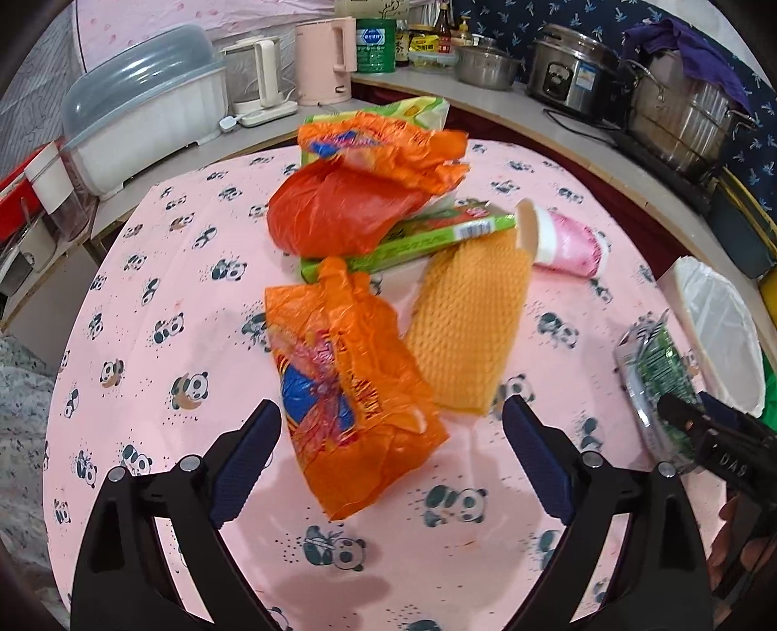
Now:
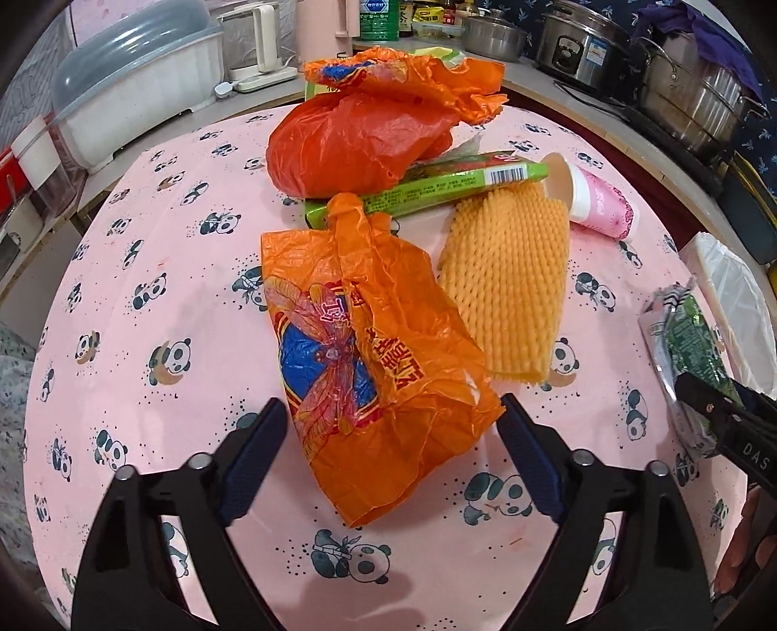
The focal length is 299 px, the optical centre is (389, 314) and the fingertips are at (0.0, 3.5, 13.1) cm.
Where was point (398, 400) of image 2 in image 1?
[365, 427]
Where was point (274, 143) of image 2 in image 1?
[272, 210]
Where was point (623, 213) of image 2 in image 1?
[591, 253]
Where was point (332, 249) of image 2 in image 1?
[323, 302]
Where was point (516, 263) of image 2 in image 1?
[476, 313]
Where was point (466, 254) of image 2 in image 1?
[433, 306]
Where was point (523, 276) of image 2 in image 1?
[480, 325]
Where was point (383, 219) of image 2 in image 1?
[364, 277]
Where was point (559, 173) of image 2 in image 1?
[528, 219]
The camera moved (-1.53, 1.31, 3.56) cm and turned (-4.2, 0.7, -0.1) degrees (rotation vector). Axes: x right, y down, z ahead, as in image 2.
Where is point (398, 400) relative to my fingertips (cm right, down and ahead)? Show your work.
In image 1: (365, 427)
Lens distortion: small
Without the rotation = (365, 427) rotated by (4.2, -0.7, 0.1) degrees = (362, 403)
Disparity in x = 362 − 398 = -36 px
Pixels from centre = 362 − 389 = -27 px
Depth = (focal length × move right − pixels from centre × move ahead) / disparity = (299 × (-1.53) − (-27) × 3.56) / (-36) = (-457.47 − (-96.12)) / (-36) = -361.35 / (-36) = 10.0 cm
Right of the camera = (x − centre x) × depth / focal length = (398 − 389) × 10.0 / 299 = 0.3 cm
Down from the camera = (y − centre y) × depth / focal length = (400 − 314) × 10.0 / 299 = 2.9 cm
From the fingertips = (right, down, depth) − fingertips = (0.3, 2.9, 10.0) − (0.0, 3.5, 13.1) = (0.3, -0.6, -3.1) cm
Is that point where the fingertips would close? maybe
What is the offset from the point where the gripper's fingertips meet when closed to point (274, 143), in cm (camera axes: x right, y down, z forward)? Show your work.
In image 1: (272, 210)
Lens distortion: too large to triangulate
Depth ≈ 13.8 cm
Right of the camera ≈ -6.4 cm
Down from the camera ≈ -9.5 cm
From the fingertips = (right, down, depth) − fingertips = (-6.4, -9.5, 13.8) − (0.0, 3.5, 13.1) = (-6.4, -13.0, 0.7) cm
Is that point where the fingertips would close? no
